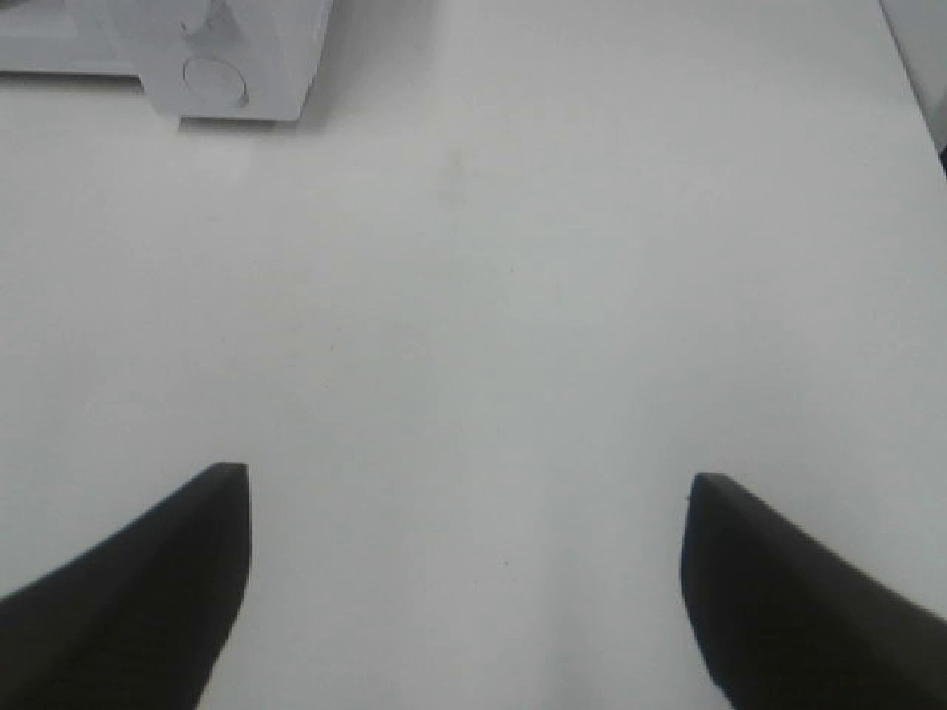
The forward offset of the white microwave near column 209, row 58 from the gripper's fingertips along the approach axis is 36 cm.
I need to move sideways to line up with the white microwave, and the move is 15 cm to the left.
